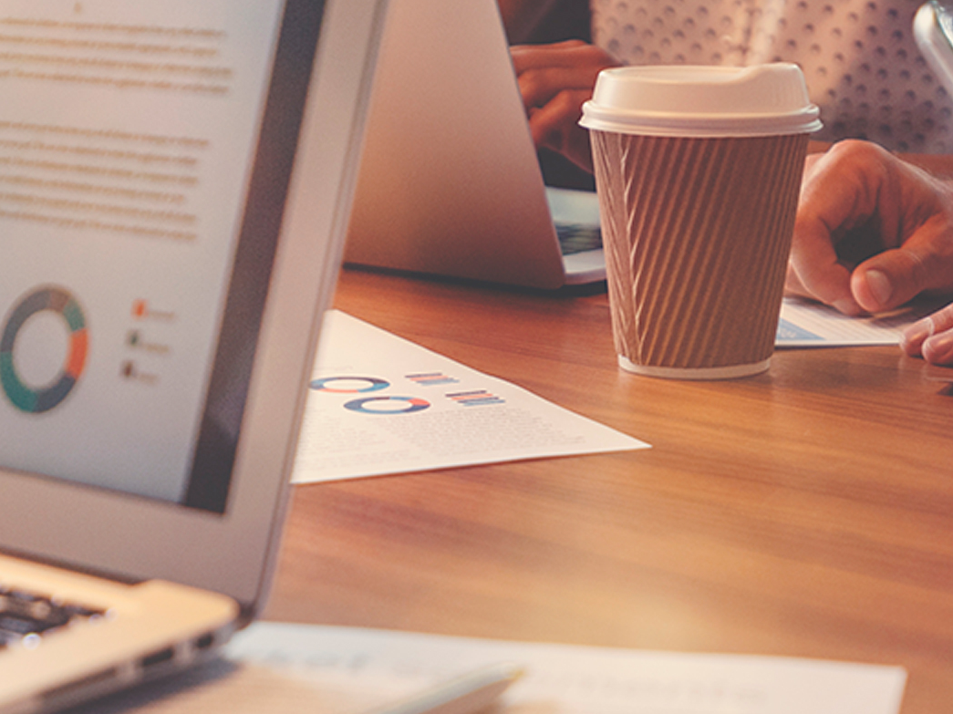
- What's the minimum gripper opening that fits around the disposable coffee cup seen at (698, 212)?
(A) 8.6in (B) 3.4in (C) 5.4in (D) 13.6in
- B
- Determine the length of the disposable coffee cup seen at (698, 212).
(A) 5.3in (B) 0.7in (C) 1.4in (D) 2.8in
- A
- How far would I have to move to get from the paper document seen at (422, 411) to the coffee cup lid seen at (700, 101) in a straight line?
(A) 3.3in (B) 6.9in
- B
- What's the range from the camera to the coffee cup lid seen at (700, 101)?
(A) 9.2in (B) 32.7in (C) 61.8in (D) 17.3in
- B
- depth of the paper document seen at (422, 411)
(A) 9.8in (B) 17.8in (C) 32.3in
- C
